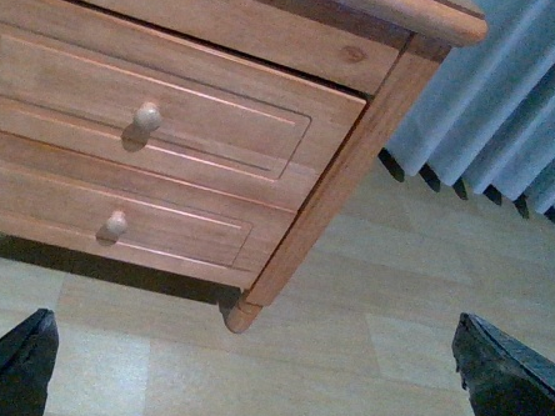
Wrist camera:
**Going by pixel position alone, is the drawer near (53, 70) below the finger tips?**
no

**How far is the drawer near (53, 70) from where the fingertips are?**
~15.1 in

